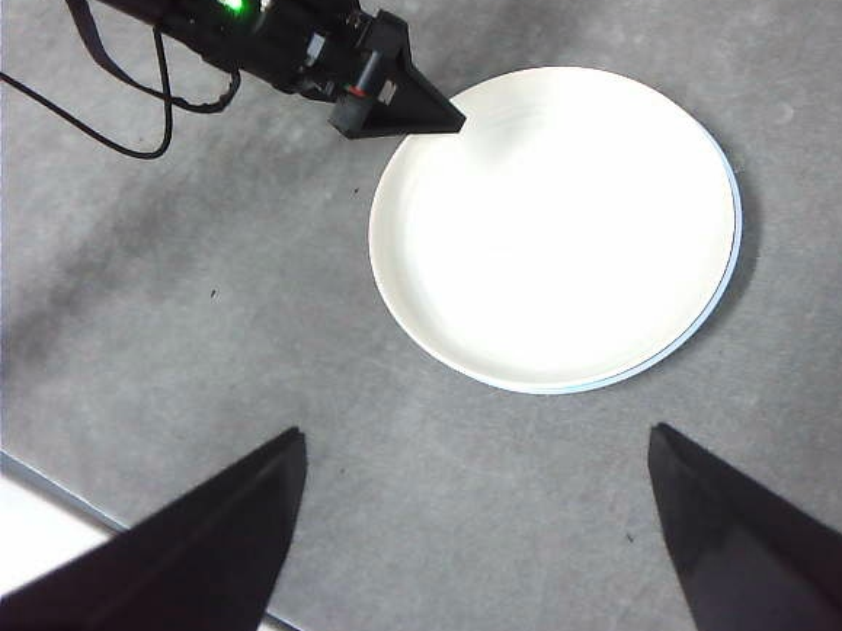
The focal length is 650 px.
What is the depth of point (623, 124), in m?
0.410
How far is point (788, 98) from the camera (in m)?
0.398
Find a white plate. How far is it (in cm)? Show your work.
Pixel: (554, 242)
Opposite edges: (420, 344), (691, 118)
Span in pixels = sqrt((691 - 420)**2 + (344 - 118)**2) = 353 px
Real span ~ 20.3 cm
Depth = focal length * real span / span in pixels = 650 * 20.3 / 353 = 37.4 cm
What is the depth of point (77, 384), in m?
0.456
